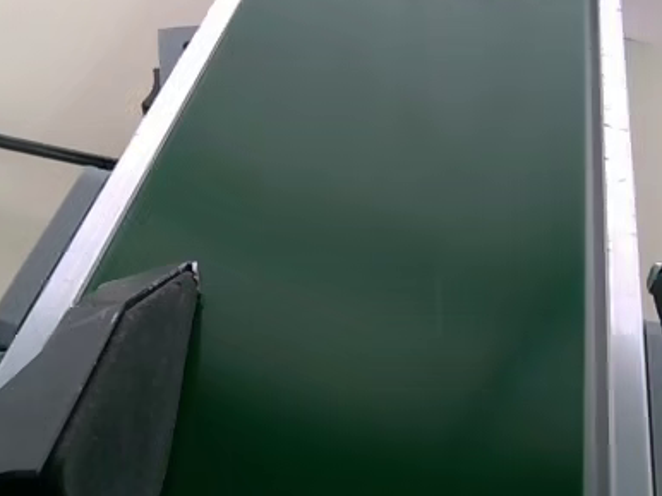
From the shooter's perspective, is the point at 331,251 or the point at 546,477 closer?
the point at 546,477

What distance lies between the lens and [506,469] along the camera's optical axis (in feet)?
0.29

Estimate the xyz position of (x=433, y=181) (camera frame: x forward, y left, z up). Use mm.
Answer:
(120, -18, 12)

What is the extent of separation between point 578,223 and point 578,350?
0.082ft

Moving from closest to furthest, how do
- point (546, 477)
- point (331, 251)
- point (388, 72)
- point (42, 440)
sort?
point (42, 440)
point (546, 477)
point (331, 251)
point (388, 72)

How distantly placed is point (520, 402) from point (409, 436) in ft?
0.06

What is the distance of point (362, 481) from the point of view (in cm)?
9.0

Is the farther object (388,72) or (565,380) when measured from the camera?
(388,72)

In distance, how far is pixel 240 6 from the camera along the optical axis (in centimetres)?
15.2

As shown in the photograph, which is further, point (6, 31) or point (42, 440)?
point (6, 31)

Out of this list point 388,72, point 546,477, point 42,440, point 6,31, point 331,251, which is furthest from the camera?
point 6,31

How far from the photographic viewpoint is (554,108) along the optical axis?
13.1 cm

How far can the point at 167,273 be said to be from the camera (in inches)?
3.89

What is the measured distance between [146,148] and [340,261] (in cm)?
4.3

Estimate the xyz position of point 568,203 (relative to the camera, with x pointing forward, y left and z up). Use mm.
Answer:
(116, -42, 8)

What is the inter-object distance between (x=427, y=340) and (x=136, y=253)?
0.05 m

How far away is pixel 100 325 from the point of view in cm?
7.9

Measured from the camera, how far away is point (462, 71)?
5.41 inches

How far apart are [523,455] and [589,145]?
0.206ft

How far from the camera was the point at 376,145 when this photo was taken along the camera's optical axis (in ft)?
0.41

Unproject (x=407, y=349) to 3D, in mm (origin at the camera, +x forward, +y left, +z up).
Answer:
(101, -11, -15)

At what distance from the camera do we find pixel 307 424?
0.09 m

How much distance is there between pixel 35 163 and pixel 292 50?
112 millimetres
